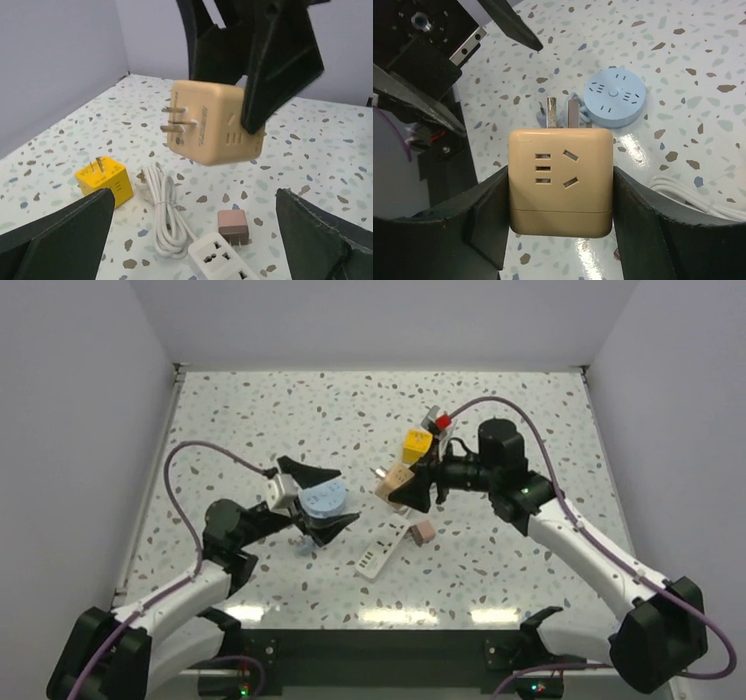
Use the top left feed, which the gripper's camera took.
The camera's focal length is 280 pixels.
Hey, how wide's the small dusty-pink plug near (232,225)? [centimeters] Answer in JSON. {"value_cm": 4.1}
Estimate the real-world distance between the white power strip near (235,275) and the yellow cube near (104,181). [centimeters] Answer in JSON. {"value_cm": 23.0}
